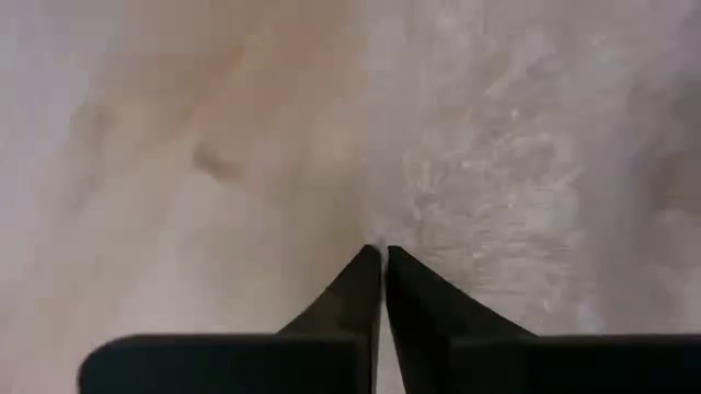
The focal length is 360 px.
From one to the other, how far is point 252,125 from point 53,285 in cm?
9.1

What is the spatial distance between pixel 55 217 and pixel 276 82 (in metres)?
0.093

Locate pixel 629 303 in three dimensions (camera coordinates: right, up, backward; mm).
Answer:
(116, -43, -147)

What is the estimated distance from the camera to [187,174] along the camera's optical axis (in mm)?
130

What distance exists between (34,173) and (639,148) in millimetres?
235

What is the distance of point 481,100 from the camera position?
0.140m

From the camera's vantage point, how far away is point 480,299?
141 millimetres

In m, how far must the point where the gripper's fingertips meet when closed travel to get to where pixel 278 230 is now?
0.046

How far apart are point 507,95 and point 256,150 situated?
0.330 feet

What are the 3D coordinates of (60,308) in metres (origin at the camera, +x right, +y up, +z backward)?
(-0.105, -0.039, -0.126)

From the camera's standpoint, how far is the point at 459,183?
139 millimetres

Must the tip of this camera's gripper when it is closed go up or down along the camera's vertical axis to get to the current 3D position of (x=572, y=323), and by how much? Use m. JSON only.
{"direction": "down", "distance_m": 0.031}

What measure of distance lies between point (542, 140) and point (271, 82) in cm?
11.0

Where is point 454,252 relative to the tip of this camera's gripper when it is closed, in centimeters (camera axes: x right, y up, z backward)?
(2.9, -0.1, -3.0)

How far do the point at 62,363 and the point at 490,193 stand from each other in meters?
0.171

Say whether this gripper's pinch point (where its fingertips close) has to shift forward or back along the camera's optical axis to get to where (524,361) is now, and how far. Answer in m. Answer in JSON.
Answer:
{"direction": "back", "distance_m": 0.074}

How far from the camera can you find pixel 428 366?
64 mm

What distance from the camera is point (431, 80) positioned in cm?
13.9

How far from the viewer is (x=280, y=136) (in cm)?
13.3

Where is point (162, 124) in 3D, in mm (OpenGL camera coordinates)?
(-70, 28, -129)

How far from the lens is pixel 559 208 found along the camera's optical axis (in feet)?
0.470

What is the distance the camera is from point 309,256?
0.135 m
